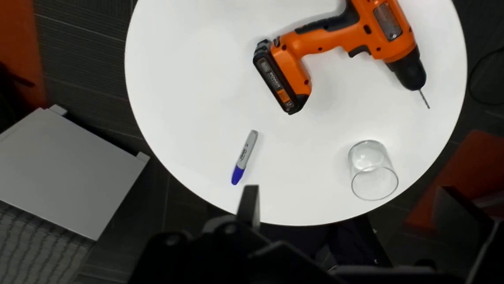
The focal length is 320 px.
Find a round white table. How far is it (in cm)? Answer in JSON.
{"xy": [189, 79], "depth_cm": 57.5}
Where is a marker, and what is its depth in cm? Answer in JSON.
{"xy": [245, 156], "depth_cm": 65.9}
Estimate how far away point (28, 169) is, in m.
1.163
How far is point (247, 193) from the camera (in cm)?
14.6
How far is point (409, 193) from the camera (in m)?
1.753
